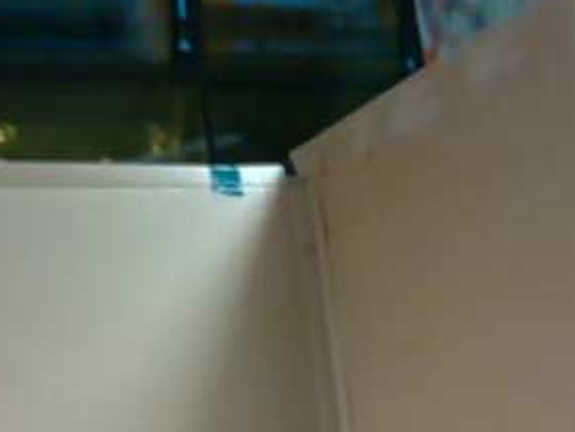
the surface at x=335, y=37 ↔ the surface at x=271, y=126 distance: 0.6 m.
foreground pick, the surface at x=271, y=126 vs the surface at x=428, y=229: The surface at x=428, y=229.
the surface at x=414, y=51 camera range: 3.4 m.
